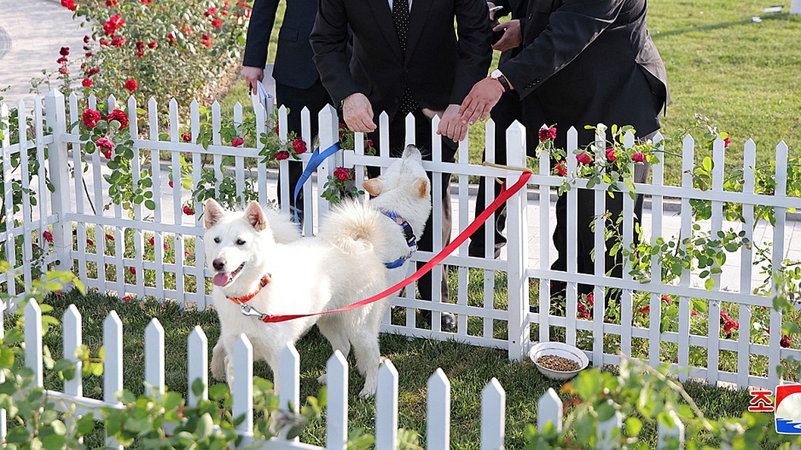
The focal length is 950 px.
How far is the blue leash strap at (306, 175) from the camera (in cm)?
414.8
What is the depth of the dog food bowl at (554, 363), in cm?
390.6
